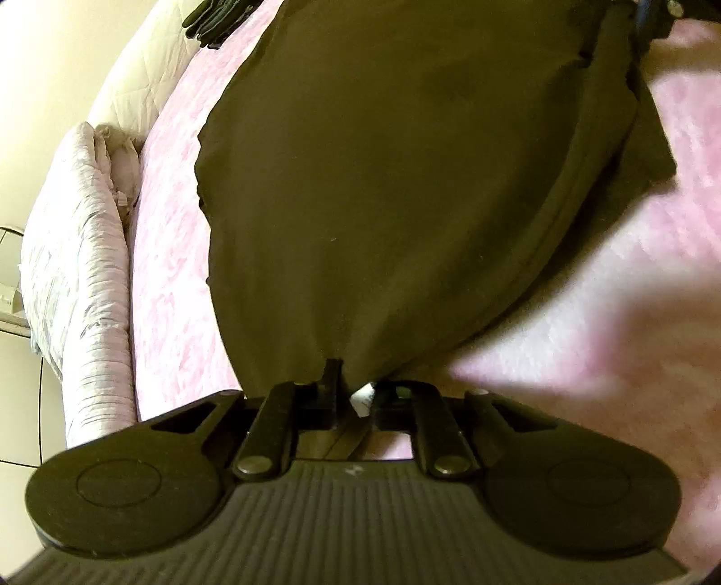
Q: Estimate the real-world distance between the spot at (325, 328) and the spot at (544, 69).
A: 0.169 m
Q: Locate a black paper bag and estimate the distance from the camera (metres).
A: I don't see any black paper bag in this image.
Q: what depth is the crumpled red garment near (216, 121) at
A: The camera can't see the crumpled red garment from here.
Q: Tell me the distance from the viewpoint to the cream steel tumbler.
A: The camera can't see the cream steel tumbler from here.
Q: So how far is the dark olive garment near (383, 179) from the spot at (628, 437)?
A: 0.157 m
